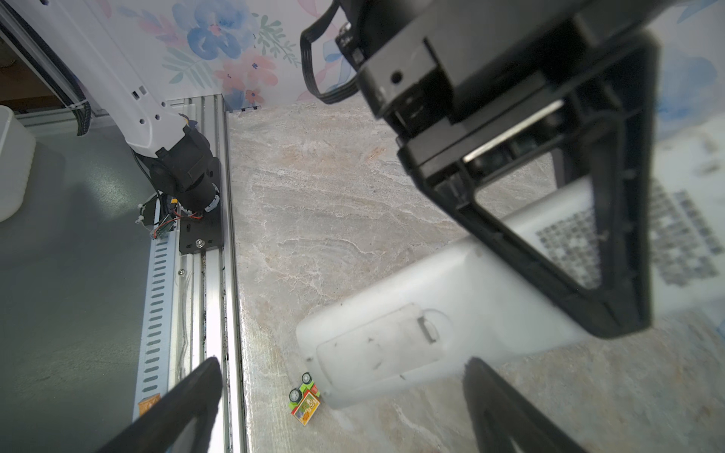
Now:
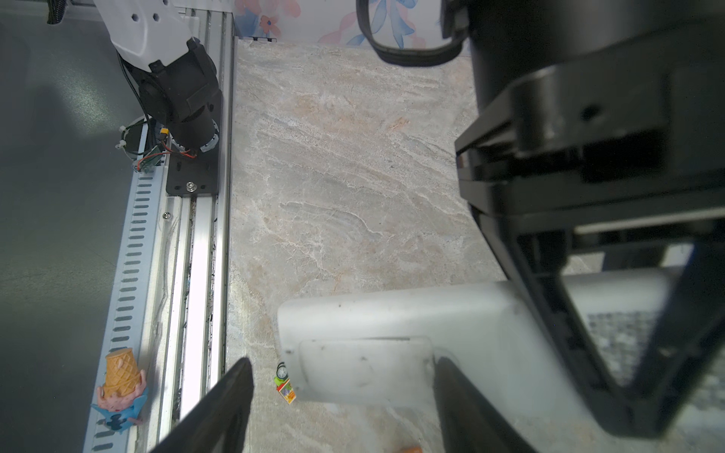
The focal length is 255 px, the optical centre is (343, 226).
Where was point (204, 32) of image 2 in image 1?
[200, 114]
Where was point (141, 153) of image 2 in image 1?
[156, 223]
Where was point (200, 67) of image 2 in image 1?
[195, 145]
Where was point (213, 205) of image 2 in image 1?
[220, 255]
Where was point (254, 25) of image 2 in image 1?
[241, 99]
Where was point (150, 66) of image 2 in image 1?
[156, 153]
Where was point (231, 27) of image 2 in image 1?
[222, 105]
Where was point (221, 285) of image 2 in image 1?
[233, 326]
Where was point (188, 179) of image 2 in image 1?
[197, 237]
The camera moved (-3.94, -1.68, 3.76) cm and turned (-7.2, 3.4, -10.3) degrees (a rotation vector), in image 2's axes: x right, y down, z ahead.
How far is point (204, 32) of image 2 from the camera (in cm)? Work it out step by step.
Same point in image 1: (200, 114)
Lens distortion: small, but non-square pixels can throw off triangulation
Estimated depth ≈ 51.5 cm
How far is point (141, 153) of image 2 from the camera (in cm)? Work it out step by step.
Same point in image 1: (156, 223)
Lens distortion: small
With the camera's turn undone = (156, 223) rotated by (7.2, -3.4, 10.3) degrees = (135, 153)
Disparity in x = 135 − 141 = -6 px, too small to triangulate
Estimated depth ≈ 38.8 cm
